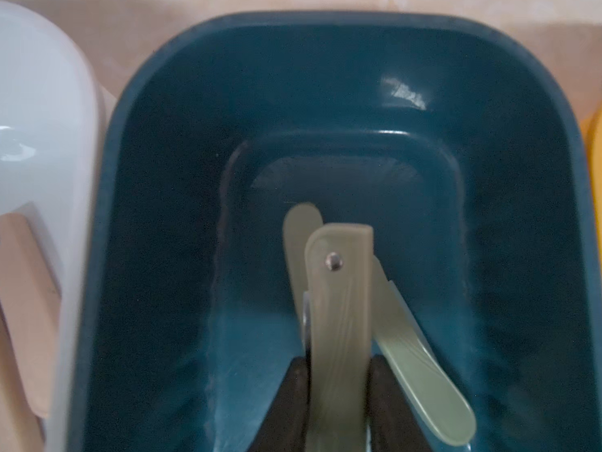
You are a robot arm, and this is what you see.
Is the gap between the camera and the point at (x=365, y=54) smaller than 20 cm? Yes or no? Yes.
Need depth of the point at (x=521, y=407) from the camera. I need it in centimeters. 10.7 cm.
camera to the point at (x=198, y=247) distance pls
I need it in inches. 5.8 in.
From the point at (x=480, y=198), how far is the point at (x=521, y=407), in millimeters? 89 mm.
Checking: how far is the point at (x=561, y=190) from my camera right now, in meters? 0.085 m.
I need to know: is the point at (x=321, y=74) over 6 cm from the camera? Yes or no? Yes.
